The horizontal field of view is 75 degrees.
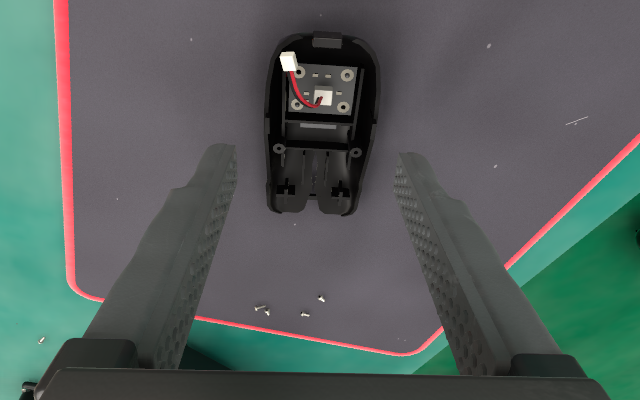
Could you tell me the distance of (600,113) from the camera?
189mm

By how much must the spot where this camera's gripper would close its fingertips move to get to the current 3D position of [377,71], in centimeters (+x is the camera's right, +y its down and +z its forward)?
(2.2, -3.3, -1.7)

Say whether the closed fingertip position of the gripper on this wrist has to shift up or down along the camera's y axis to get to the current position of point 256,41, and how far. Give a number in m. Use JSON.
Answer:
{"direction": "up", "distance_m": 0.050}

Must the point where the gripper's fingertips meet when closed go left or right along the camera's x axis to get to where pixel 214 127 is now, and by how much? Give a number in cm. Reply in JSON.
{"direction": "left", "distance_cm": 4.7}

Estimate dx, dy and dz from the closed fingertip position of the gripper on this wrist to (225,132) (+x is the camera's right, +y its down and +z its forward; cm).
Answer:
(-4.2, -1.8, 2.6)

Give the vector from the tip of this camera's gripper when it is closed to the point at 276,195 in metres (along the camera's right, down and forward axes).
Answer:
(-0.020, 0.011, 0.036)

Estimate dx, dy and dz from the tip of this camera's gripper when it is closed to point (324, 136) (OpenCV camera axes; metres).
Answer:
(0.003, -0.016, 0.026)

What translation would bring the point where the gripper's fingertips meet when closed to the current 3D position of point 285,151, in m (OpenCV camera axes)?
(-0.015, -0.010, 0.030)

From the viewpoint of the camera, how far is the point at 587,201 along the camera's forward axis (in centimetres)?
22.9

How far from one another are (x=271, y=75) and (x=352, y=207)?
0.087 m

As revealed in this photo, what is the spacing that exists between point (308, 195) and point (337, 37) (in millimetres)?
89

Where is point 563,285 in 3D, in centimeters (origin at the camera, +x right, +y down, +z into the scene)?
(17.4, 6.1, 29.9)

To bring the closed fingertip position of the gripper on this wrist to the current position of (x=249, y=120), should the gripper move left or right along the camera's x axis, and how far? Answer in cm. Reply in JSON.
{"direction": "left", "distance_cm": 3.1}

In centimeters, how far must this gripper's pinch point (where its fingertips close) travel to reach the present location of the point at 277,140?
2.3

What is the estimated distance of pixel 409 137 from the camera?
197 millimetres

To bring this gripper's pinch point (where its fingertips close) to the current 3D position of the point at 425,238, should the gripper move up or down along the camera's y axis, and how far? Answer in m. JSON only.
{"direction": "down", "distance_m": 0.025}

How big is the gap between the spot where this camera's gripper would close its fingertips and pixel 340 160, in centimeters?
3.6

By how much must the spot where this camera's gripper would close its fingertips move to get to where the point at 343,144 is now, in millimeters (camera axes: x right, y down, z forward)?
(12, -13, 27)

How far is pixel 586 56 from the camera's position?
0.171m

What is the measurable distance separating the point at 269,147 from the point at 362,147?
0.041 meters
